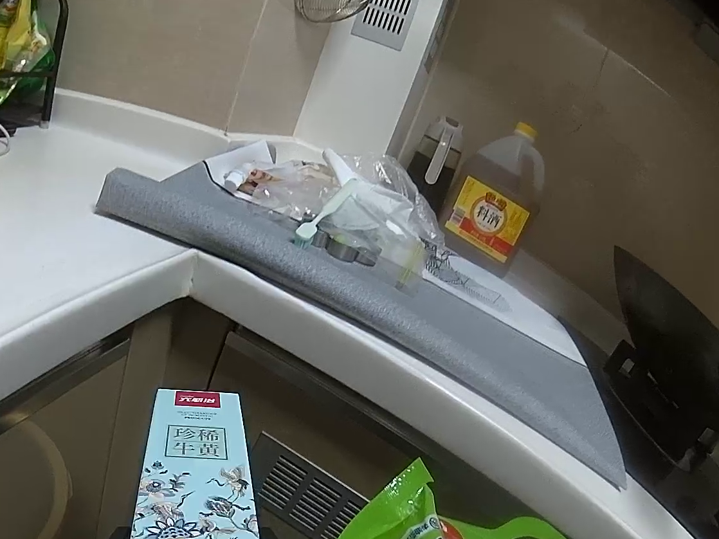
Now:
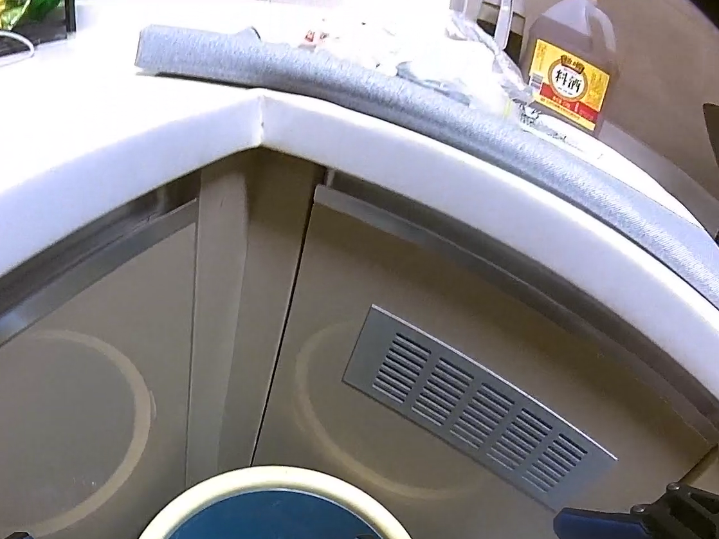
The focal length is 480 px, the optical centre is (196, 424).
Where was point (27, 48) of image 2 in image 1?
[5, 138]
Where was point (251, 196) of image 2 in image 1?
[174, 330]
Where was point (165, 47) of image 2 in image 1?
[124, 197]
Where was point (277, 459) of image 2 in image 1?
out of view
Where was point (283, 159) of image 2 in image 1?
[204, 307]
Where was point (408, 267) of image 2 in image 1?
[294, 405]
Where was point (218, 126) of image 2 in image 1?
[155, 286]
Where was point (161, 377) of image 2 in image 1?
[83, 472]
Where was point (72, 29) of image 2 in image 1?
[46, 119]
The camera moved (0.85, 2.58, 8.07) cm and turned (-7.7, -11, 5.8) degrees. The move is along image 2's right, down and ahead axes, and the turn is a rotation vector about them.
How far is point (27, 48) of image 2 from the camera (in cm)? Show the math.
Match in image 1: (5, 138)
Lens distortion: too large to triangulate
Estimated depth ≈ 41.4 cm
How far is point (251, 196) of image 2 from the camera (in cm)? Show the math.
Match in image 1: (174, 330)
Lens distortion: too large to triangulate
Estimated depth ≈ 32.2 cm
